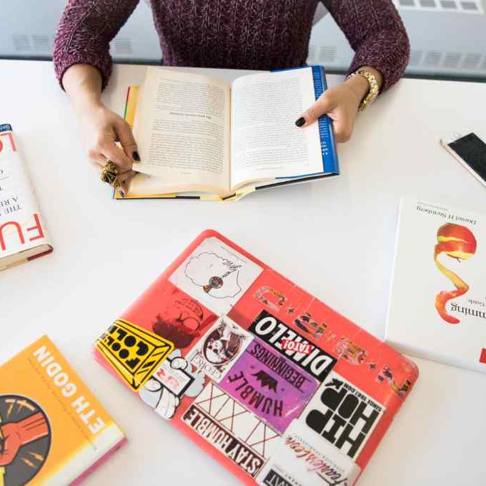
The camera sees the white book @ x=464, y=291 at a depth of 621mm.
The book page @ x=184, y=127 and the white book @ x=464, y=291 are 435mm apart.
In reality, the book page @ x=184, y=127 is 139mm wide.
The longest measurement of the hardcover book @ x=227, y=133 is around 280mm.
